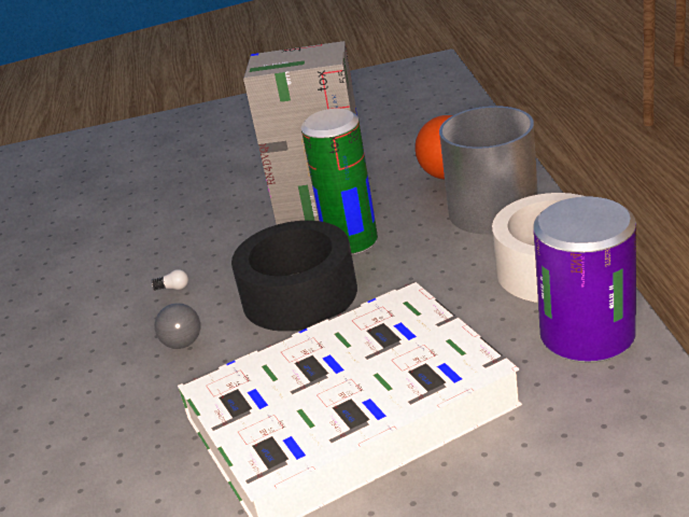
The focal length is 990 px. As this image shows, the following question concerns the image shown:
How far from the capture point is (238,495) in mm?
706

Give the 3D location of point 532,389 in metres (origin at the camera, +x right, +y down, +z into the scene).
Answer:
(0.142, 0.099, 0.753)

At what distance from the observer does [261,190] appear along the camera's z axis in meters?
1.092

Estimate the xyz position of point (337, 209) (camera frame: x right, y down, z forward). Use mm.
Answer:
(-6, -45, 918)

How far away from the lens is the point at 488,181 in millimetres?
913

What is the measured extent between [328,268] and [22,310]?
0.323m

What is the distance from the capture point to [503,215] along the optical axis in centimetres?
87.6

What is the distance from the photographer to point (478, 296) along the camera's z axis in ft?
2.832

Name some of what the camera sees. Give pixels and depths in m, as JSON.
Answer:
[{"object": "can", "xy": [586, 278], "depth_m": 0.721}, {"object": "box", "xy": [282, 113], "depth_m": 0.951}, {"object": "bulb", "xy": [171, 280], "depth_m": 0.937}]

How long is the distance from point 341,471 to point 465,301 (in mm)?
234

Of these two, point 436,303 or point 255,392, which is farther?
point 436,303

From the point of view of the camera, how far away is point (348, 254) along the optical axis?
0.868 meters

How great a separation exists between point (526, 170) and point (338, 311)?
222mm

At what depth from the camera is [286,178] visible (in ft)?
3.245

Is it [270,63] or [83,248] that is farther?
[83,248]

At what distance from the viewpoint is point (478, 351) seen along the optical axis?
2.446ft

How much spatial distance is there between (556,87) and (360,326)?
7.254ft

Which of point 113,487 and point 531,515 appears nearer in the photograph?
point 531,515
